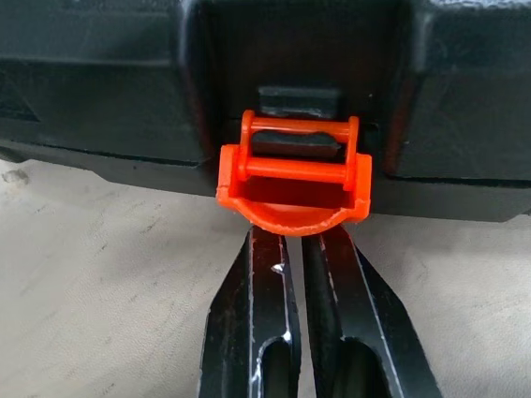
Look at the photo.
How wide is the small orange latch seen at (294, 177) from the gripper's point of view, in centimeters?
Roughly 2.8cm.

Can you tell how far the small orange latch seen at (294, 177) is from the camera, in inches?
Roughly 2.7in.

